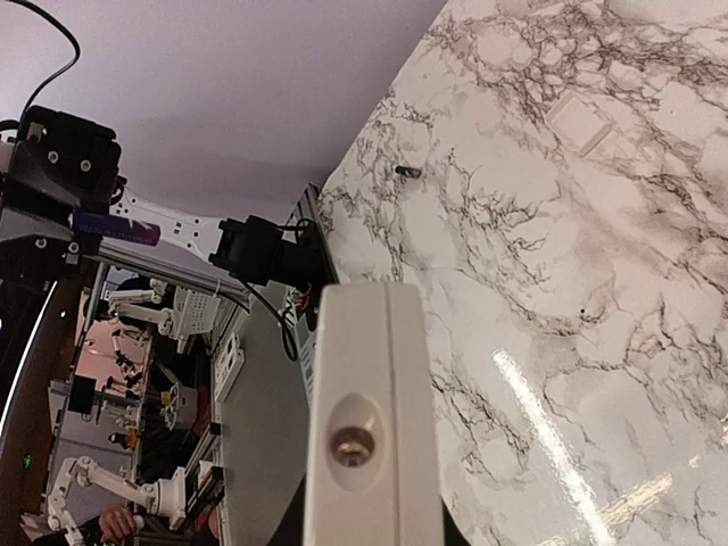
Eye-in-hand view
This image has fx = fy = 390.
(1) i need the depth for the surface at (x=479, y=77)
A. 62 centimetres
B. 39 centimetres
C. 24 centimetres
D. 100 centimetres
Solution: B
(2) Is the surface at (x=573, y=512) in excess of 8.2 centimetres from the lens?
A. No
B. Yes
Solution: B
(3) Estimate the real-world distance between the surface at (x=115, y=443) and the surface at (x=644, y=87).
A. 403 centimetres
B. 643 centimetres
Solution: A
